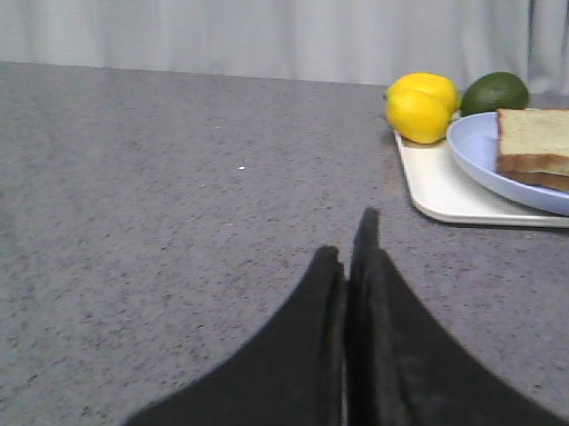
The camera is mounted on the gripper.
- If something struck the tray at (443, 192) on its right as seen in the photo, would the tray at (443, 192) move toward the middle or the edge of the frame?
- the middle
- Which way should the gripper drift, left or right, to bump into the lime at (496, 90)?
- right
- Where, left or right, would the tray at (443, 192) be in a left-right mirrored copy of the picture?
- left
- To centre the plate at (471, 137) in a zoomed-in view, which direction should the image itself be dragged, left or right?
- left
